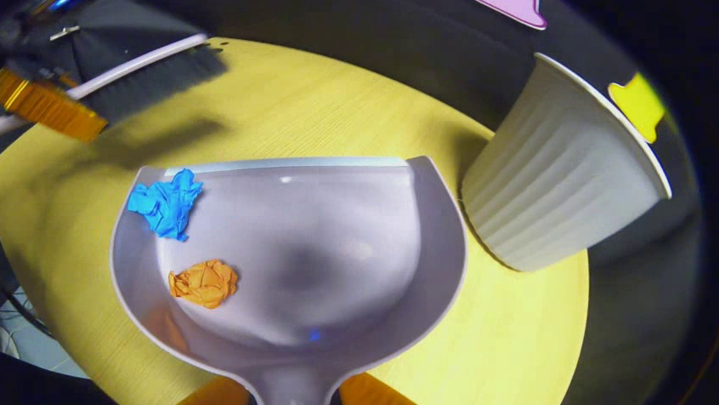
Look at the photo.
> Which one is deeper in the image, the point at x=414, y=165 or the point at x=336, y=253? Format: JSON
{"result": "point at x=414, y=165"}
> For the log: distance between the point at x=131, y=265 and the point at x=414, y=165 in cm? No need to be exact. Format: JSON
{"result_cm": 20}
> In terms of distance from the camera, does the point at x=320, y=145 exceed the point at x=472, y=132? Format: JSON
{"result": false}
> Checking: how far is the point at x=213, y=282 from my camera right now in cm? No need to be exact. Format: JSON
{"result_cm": 13}
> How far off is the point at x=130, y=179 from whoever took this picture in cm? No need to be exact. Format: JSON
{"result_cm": 17}
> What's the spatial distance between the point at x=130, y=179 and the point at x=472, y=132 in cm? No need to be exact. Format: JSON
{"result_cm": 40}
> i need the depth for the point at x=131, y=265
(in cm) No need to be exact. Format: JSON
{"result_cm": 11}
